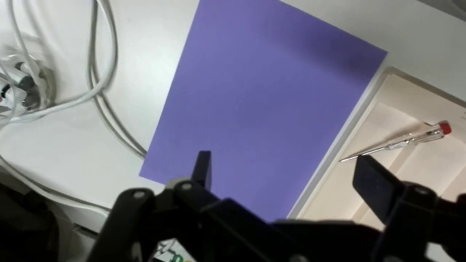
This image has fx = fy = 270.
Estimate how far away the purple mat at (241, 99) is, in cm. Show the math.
Actual span ≈ 26.3 cm
Opposite edges: (174, 76), (338, 133)
Apparent span = √((338 − 174)² + (133 − 76)²) = 174 px
Distance from the camera = focal length × actual span / apparent span = 270 × 26.3 / 174 = 40.8 cm
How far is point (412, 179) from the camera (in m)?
0.409
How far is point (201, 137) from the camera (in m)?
0.434
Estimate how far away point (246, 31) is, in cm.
37.2
